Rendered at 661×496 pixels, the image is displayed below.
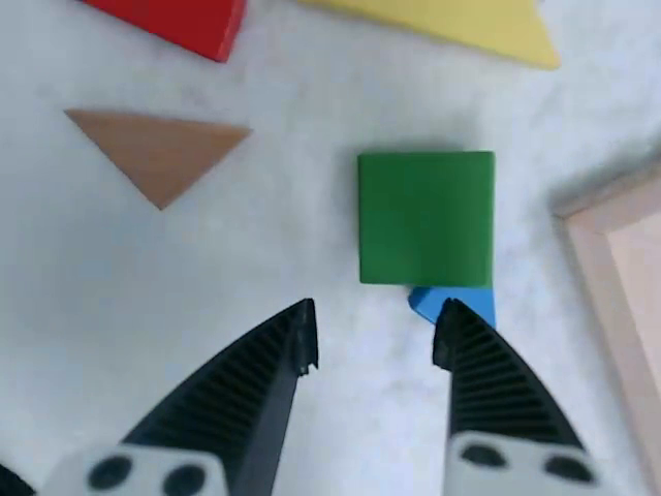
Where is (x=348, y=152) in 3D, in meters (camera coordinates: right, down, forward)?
(0.002, -0.027, 0.133)

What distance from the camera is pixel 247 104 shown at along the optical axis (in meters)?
0.13

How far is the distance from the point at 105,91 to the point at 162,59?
0.02 meters

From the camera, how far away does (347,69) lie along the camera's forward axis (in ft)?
0.41

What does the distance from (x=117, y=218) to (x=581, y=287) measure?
0.473ft

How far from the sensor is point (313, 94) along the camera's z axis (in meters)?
0.13

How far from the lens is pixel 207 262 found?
0.14m

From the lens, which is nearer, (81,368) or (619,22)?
(619,22)

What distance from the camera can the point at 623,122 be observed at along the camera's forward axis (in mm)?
132

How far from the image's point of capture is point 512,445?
75mm

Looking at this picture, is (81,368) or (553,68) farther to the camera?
(81,368)

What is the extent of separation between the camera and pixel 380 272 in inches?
5.06

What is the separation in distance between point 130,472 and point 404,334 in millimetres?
97

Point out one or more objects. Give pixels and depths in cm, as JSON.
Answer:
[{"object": "red triangle", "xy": [176, 21], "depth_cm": 11.3}, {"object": "green square", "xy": [425, 216], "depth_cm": 12.5}, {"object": "white table", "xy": [134, 289], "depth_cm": 14.5}, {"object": "tan triangle", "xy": [154, 150], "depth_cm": 12.3}, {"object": "wooden tray", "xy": [610, 279], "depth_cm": 14.7}, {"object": "yellow triangle", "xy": [443, 25], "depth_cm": 11.4}]

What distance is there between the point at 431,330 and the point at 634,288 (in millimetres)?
65

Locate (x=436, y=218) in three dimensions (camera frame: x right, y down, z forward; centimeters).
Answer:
(2.6, -0.8, 12.5)

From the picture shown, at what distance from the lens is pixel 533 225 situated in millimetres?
141
